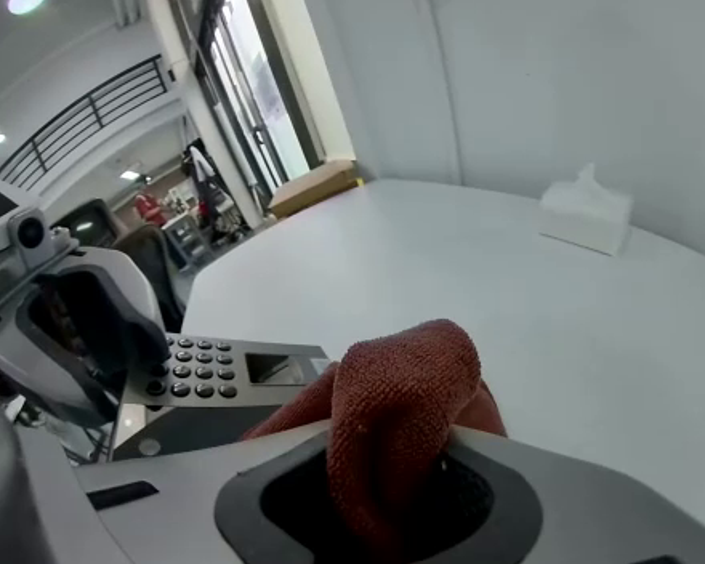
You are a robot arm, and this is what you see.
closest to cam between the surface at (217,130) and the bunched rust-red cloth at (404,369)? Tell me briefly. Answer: The bunched rust-red cloth at (404,369) is nearer.
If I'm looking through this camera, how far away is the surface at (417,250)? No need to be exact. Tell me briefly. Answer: Its depth is about 32 cm.
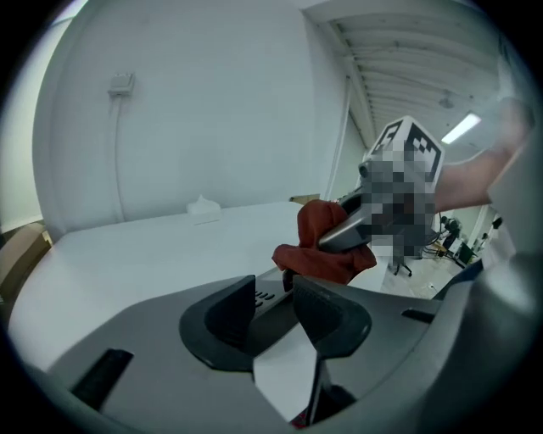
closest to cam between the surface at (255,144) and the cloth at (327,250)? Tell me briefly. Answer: The cloth at (327,250) is nearer.
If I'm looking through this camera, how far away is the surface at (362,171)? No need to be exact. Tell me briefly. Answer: Its depth is about 16 cm.
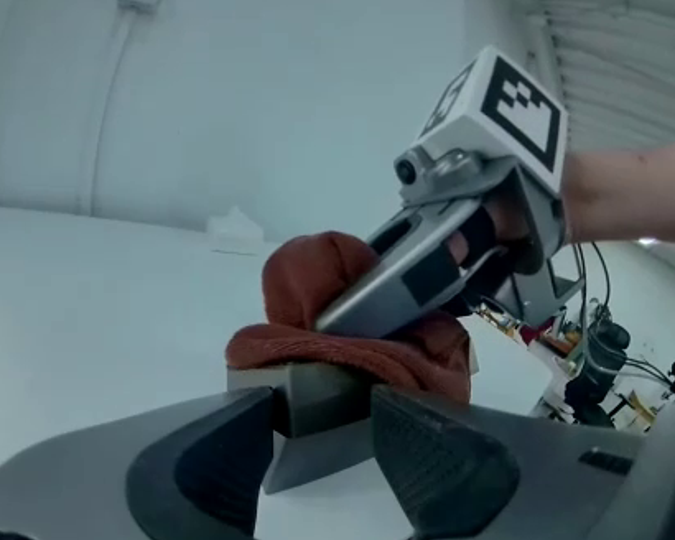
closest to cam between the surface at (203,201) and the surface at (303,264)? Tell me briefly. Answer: The surface at (303,264) is nearer.
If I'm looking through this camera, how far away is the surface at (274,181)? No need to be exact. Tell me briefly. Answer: Its depth is about 65 cm.
